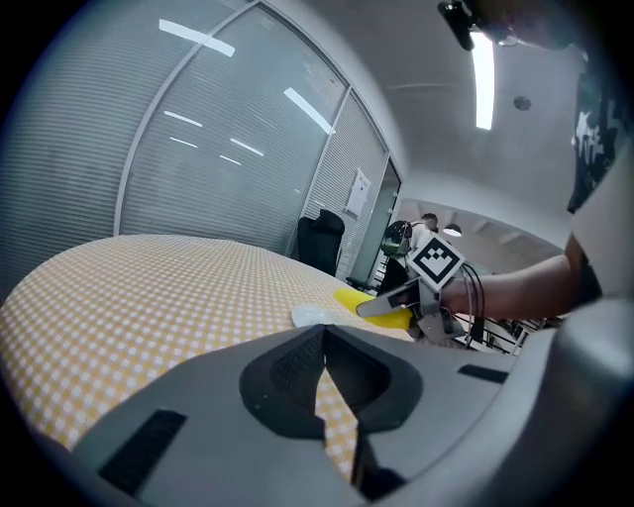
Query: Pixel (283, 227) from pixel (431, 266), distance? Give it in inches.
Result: roughly 39.3 inches
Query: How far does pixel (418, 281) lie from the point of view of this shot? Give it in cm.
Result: roughly 19.7 centimetres
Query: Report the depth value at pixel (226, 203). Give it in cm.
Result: roughly 73.7 centimetres
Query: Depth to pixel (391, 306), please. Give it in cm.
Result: roughly 21.2 centimetres
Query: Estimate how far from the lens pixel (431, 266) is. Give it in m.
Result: roughly 0.186 metres
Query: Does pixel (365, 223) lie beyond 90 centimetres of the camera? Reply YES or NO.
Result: YES
